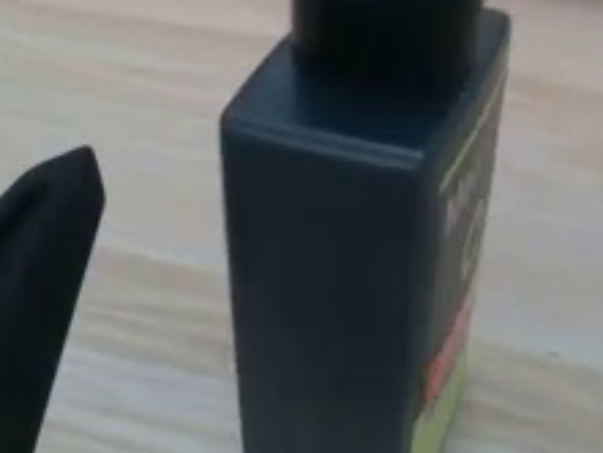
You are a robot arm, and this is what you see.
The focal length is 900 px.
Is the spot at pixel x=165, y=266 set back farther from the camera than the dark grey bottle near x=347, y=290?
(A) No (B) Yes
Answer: B
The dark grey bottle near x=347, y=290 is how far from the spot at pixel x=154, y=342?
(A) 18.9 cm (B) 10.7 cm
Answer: B
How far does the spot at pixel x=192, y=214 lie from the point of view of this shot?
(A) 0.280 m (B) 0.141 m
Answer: A
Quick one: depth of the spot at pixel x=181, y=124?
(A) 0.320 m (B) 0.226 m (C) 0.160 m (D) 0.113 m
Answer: A
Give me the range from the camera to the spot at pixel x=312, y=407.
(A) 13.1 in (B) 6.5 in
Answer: B
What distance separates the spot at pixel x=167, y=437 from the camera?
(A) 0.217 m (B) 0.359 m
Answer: A
